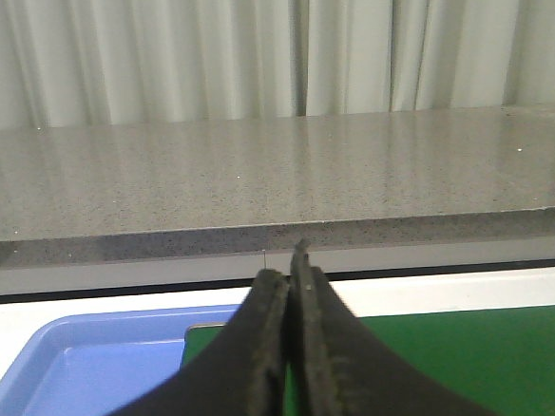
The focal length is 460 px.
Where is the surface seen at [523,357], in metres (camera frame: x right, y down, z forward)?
(0.213, 0.130, 0.408)

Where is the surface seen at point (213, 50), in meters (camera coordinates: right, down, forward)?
(-0.160, -0.393, 1.157)

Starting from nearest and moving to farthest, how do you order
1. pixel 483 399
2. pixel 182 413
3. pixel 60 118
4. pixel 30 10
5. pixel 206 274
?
pixel 182 413, pixel 483 399, pixel 206 274, pixel 30 10, pixel 60 118

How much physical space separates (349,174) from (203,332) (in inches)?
16.53

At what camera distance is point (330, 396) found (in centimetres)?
6.9

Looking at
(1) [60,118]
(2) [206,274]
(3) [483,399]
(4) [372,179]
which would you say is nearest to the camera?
(3) [483,399]

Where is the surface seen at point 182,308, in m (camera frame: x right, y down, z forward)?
(-0.113, 0.119, 0.565)

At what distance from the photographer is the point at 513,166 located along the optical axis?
75.8cm

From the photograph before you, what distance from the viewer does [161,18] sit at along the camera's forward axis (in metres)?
1.100

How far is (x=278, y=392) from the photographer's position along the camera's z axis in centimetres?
8.7

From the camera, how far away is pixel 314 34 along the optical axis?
3.679ft

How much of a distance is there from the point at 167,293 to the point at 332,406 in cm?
60.9

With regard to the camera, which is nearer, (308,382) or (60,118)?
(308,382)

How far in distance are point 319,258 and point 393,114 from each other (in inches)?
25.74

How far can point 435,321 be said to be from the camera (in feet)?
1.506

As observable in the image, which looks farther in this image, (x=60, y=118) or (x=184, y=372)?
(x=60, y=118)

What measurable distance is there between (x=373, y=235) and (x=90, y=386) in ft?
1.241

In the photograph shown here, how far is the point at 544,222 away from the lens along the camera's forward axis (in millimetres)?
624

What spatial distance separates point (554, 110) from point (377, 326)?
2.993 ft

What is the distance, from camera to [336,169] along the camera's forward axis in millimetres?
813

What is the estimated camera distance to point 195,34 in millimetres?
1145

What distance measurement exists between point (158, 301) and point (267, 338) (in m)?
0.579

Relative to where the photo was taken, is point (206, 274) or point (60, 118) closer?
point (206, 274)
